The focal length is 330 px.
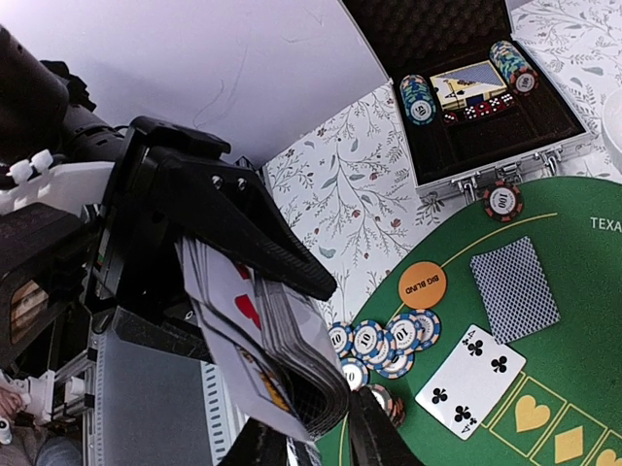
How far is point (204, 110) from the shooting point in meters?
0.534

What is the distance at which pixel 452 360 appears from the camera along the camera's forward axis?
0.257 meters

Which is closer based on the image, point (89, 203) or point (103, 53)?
point (89, 203)

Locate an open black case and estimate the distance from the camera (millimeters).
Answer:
(475, 88), 354 millimeters

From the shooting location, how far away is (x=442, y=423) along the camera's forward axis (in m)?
0.235

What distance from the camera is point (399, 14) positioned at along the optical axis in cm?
35.0

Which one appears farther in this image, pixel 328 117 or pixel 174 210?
pixel 328 117

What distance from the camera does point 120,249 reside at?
0.400 ft

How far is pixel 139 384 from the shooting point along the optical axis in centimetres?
47.6

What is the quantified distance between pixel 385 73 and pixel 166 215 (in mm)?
418

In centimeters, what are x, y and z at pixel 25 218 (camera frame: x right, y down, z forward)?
(-8.1, -0.3, 6.9)

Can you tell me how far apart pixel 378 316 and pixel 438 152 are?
7.90 inches

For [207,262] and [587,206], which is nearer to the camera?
[207,262]

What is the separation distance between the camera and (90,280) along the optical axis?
13.4 cm

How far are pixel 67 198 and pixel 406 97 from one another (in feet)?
1.327

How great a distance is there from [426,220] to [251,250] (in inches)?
10.52

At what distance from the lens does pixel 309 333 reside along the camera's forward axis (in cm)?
9.8

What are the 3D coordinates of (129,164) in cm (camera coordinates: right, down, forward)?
(-7.5, -2.7, 12.0)
